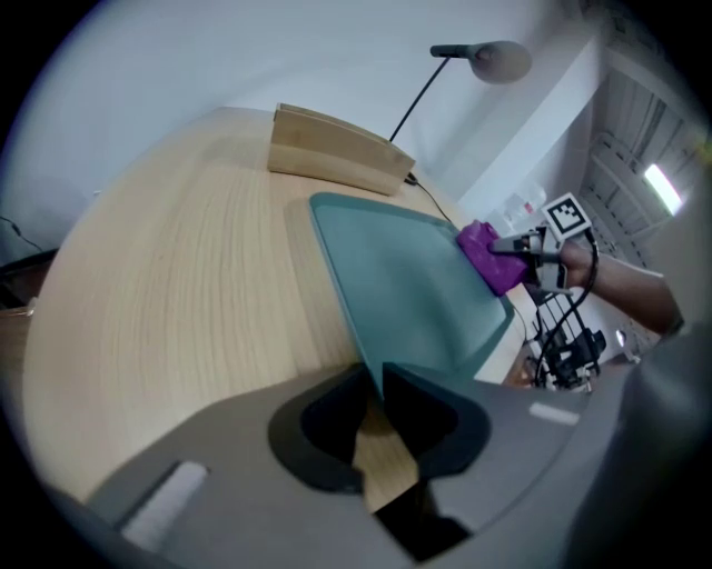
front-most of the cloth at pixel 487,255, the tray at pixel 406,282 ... tray
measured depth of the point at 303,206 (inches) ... 6.8
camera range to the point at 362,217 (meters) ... 0.211
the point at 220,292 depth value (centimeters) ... 8.9
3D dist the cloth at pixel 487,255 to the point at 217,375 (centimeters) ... 38.7
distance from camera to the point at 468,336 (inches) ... 6.6
